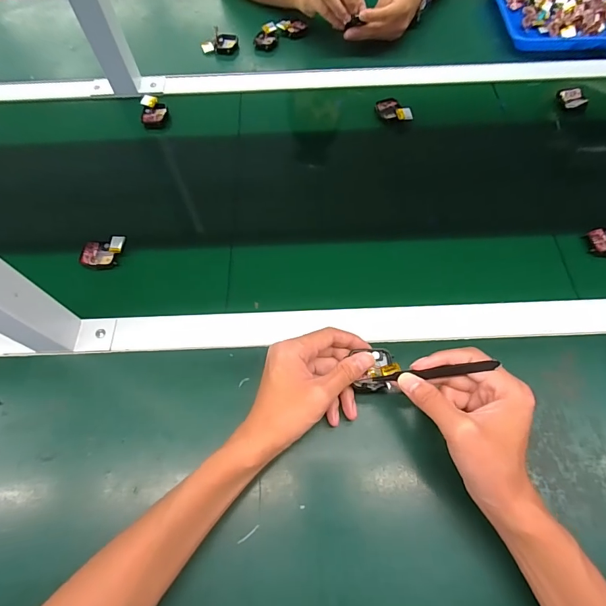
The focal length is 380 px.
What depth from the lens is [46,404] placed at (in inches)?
15.39

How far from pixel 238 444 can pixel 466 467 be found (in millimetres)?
181

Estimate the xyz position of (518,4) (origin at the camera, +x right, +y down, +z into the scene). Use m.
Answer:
(0.393, -0.545, 0.688)

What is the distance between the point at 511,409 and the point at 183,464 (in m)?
0.291

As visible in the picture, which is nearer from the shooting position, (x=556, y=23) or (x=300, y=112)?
(x=556, y=23)

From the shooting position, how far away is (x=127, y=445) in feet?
1.214

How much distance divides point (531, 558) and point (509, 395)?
0.389ft

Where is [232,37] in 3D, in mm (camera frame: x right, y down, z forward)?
(-122, -461, 653)

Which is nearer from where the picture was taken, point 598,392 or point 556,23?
point 598,392

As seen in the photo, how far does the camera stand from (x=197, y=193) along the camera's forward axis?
121.6cm

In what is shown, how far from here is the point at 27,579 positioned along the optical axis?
1.069 ft

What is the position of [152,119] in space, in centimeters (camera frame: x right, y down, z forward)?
(-22.9, -27.9, 57.3)

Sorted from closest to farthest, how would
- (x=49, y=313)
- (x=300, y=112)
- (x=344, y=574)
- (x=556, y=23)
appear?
(x=344, y=574), (x=49, y=313), (x=556, y=23), (x=300, y=112)

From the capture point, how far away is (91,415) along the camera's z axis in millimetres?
382

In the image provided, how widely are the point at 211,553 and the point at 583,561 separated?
28.9cm

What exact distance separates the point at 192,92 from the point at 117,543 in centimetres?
61.5

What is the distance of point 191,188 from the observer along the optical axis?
1.205 meters

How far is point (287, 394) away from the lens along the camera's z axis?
0.321m

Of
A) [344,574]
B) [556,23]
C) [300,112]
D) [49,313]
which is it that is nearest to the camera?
[344,574]

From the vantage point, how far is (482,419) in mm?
296

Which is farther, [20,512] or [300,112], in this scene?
[300,112]

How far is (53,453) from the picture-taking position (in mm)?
372

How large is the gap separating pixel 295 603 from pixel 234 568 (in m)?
0.058
